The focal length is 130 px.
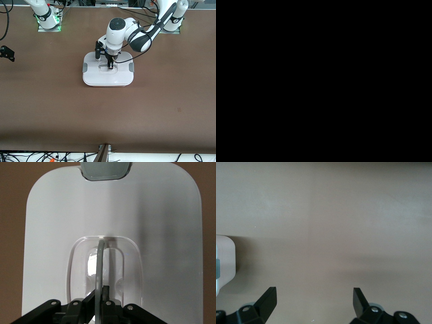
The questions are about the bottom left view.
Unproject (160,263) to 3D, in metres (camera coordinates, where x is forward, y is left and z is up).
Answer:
(0.191, -0.076, -0.028)

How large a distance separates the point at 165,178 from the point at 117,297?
0.637 ft

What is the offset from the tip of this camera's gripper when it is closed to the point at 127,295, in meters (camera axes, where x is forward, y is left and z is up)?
(0.027, -0.038, -0.013)

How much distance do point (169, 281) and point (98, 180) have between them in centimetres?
18.9

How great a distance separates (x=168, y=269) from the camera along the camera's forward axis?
0.618ft

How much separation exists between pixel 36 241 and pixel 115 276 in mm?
147

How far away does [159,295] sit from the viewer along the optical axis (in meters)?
0.186

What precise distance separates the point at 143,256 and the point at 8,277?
0.369 meters

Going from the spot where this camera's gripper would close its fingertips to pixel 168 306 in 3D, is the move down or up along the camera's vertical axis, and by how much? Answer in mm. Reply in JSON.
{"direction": "down", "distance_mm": 25}

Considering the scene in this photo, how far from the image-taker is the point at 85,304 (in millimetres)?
116

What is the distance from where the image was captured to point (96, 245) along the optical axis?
0.211 metres

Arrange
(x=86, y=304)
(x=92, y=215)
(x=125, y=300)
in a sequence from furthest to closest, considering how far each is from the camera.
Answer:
(x=92, y=215)
(x=125, y=300)
(x=86, y=304)

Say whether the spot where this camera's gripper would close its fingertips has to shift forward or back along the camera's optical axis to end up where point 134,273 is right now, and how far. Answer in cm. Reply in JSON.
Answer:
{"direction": "forward", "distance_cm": 3.0}

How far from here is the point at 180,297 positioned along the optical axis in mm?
183

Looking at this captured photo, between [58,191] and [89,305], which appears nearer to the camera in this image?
[89,305]

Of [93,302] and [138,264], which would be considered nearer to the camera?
[93,302]

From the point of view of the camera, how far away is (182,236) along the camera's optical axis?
0.189 metres

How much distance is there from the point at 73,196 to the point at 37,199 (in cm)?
6.6

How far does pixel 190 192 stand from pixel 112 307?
19.6cm

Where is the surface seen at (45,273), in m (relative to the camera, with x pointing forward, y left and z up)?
(0.218, 0.107, -0.048)

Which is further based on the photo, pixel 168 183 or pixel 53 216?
pixel 53 216

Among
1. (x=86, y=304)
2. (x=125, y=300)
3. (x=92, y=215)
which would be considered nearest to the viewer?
(x=86, y=304)

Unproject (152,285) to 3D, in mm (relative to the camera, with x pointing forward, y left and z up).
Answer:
(189, -63, -60)

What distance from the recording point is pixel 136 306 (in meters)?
0.112

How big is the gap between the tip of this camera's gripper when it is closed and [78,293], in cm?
5.8

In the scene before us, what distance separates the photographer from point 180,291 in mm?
183

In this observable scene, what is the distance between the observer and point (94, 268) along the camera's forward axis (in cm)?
20.3
